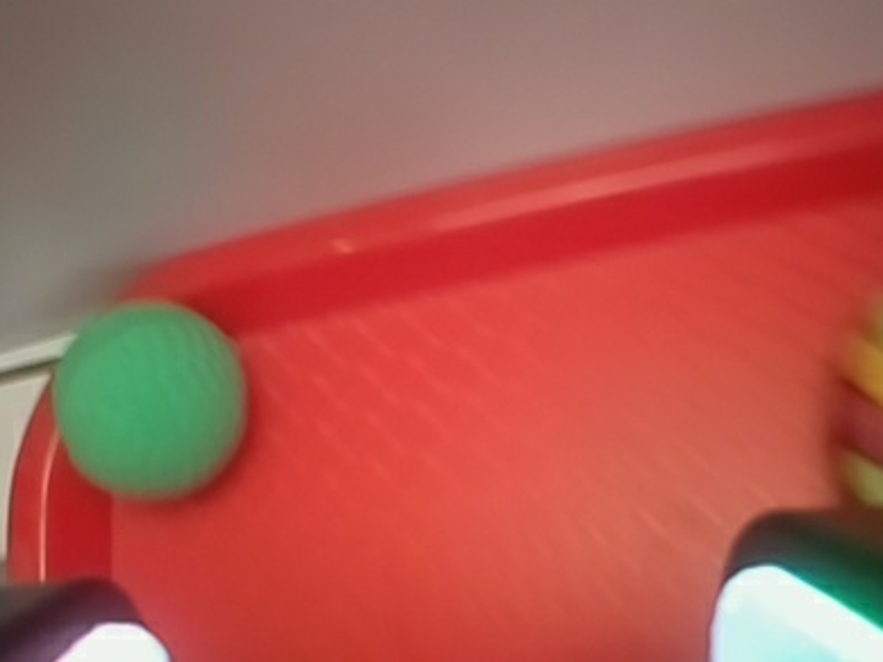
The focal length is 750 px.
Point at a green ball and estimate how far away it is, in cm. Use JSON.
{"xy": [151, 401], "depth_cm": 14.7}
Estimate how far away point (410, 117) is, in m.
0.150
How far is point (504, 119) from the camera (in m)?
0.154
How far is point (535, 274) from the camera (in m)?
0.169
